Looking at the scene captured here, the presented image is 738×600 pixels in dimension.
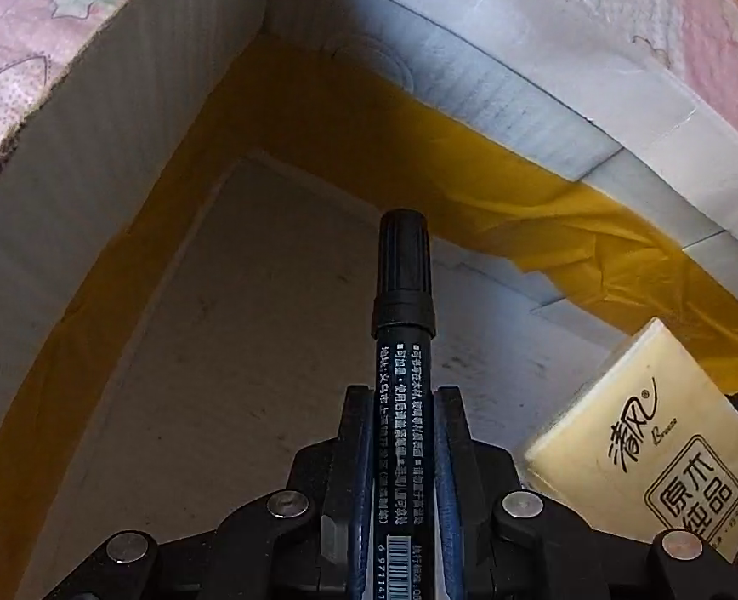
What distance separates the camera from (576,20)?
8.3cm

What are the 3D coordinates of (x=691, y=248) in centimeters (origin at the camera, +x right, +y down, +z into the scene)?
(9.0, -1.3, 12.7)

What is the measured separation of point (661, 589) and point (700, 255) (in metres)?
0.102

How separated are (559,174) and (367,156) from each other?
5.7 centimetres

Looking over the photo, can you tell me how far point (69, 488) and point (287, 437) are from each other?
0.247ft

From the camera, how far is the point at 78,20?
175mm

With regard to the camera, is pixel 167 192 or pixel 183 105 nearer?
pixel 183 105

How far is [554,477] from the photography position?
10.5 cm

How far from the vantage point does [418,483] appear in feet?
0.350

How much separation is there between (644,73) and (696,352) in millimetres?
139

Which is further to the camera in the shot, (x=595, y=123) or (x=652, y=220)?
(x=652, y=220)

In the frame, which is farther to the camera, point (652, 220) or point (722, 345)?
point (722, 345)

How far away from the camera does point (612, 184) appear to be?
0.394 feet

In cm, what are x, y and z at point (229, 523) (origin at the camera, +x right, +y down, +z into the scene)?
(-2.2, 3.5, 7.5)

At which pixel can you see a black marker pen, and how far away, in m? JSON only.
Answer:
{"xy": [403, 384], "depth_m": 0.116}

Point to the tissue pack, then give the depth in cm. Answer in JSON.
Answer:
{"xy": [669, 452], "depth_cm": 10.4}

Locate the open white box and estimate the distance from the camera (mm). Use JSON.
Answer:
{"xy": [150, 111], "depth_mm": 84}

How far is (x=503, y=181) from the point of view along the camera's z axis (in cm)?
13.6

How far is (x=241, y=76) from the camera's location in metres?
0.124

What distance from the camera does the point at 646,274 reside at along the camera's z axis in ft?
0.488
